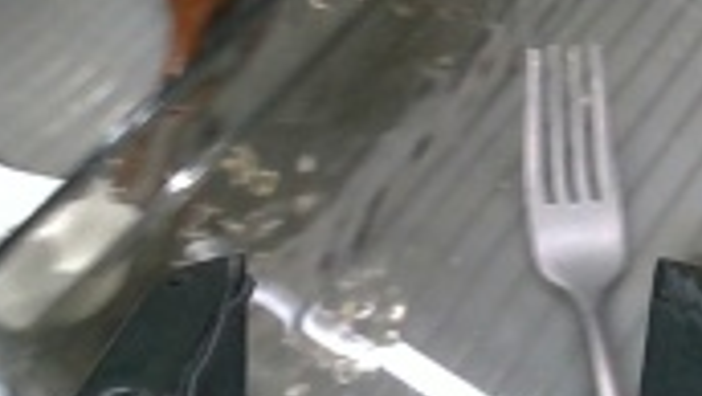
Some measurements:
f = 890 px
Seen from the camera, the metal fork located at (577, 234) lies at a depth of 23 centimetres.
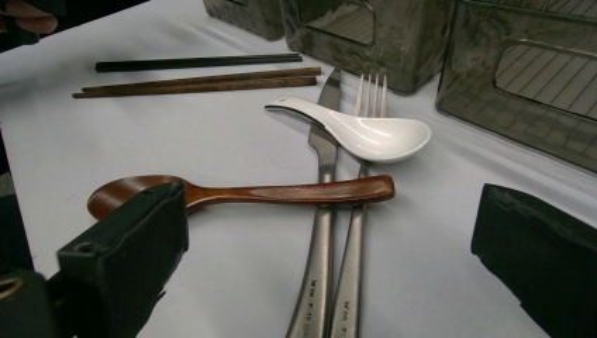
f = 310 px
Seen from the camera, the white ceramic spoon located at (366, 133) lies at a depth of 20 centimetres.
